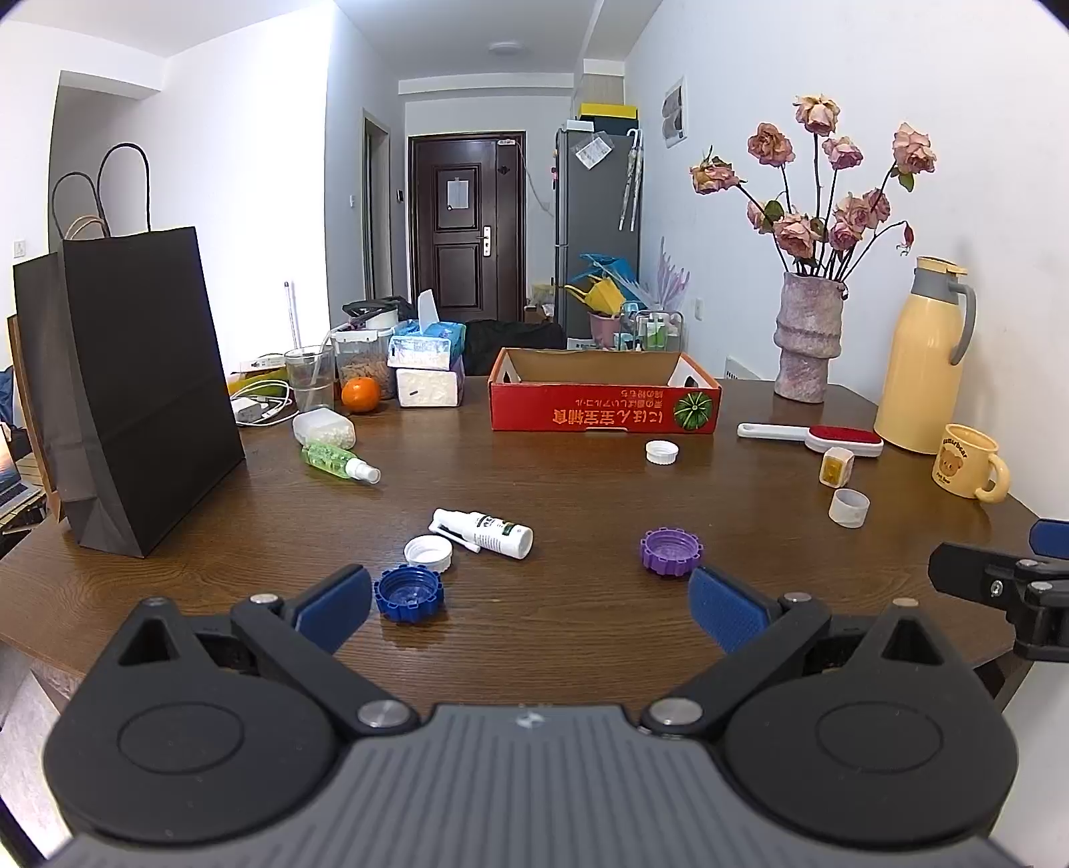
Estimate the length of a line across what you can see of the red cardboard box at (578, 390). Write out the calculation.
Actual span ≈ 32.3 cm
Endpoints: (489, 389), (720, 393)
Span in the image = √((720 − 489)² + (393 − 389)²) = 231 px
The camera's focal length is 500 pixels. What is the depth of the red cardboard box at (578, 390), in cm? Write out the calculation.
Distance = focal length × actual span / span in the image = 500 × 32.3 / 231 = 69.9 cm
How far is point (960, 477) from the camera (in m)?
0.494
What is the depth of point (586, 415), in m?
0.688
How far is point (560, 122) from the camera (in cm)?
418.0
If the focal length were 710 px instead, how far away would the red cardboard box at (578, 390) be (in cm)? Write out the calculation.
Distance = focal length × actual span / span in the image = 710 × 32.3 / 231 = 99.3 cm
